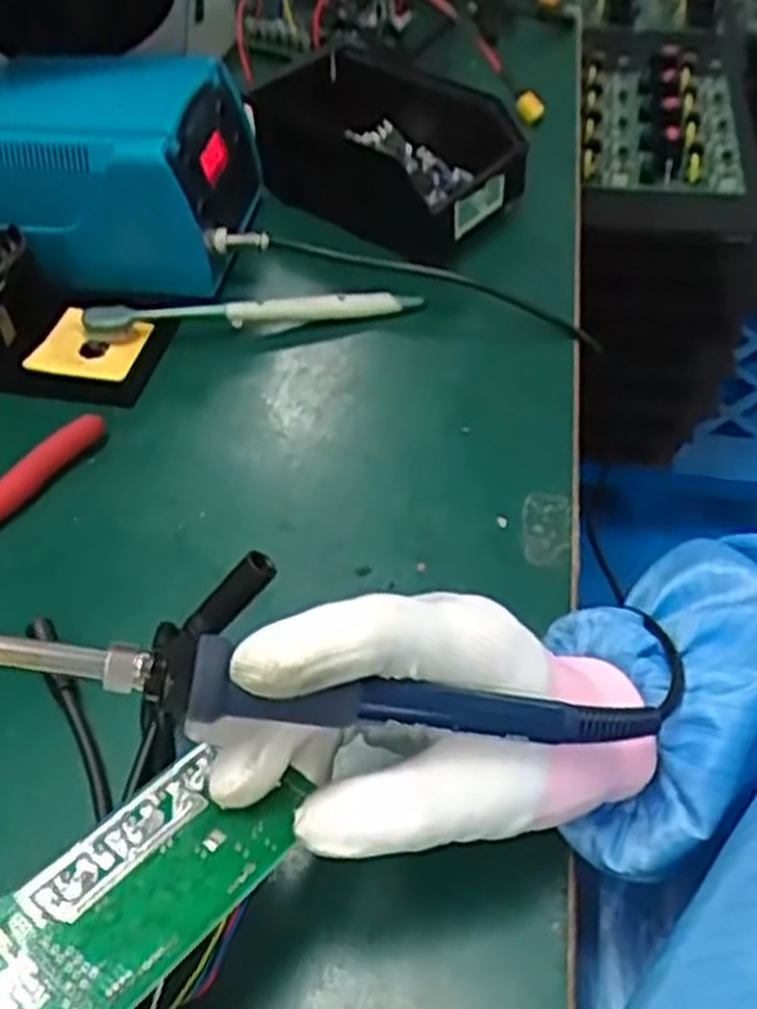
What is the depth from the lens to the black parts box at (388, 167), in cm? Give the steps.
Edges: (246, 96), (516, 199)
True size across the line of sight ≈ 17.9 cm
Size in pixels = √((516 − 246)² + (199 − 96)²) = 289 px
Focal length ≈ 930 px
Distance = focal length × true size / size in pixels = 930 × 17.9 / 289 = 57.6 cm
